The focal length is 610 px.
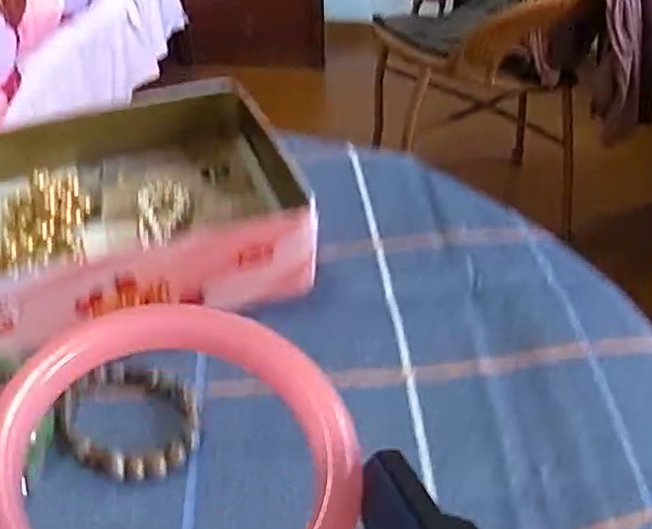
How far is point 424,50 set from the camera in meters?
1.167

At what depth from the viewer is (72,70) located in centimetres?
114.7

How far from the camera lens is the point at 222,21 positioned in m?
2.025

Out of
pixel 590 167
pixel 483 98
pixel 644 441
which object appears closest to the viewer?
pixel 644 441

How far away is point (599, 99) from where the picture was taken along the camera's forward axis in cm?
102.0

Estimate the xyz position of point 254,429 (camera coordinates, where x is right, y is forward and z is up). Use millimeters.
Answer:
(-27, 237, -66)

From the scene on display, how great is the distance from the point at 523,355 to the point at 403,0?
2.363 meters

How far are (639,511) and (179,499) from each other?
0.183 metres

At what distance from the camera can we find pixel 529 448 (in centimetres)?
23.1

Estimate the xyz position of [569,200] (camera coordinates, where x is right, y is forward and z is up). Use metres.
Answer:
(0.569, 1.313, 0.147)

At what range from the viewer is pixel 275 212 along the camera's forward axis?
13.45 inches

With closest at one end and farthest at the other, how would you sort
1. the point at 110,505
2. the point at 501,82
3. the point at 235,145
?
1. the point at 110,505
2. the point at 235,145
3. the point at 501,82

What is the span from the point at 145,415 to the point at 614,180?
1.710 metres

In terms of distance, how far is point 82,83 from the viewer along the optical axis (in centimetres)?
119.7

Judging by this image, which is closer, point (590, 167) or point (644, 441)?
point (644, 441)

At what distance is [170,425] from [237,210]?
0.147m

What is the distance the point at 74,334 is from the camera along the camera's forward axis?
4.81 inches

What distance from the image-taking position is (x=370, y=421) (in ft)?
0.796

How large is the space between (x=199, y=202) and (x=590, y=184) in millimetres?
1524

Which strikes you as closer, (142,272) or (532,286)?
(142,272)

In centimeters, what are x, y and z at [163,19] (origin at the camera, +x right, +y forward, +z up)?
(-48.2, 178.4, 79.6)

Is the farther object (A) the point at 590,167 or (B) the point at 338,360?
(A) the point at 590,167

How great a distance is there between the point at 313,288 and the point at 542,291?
4.73 inches
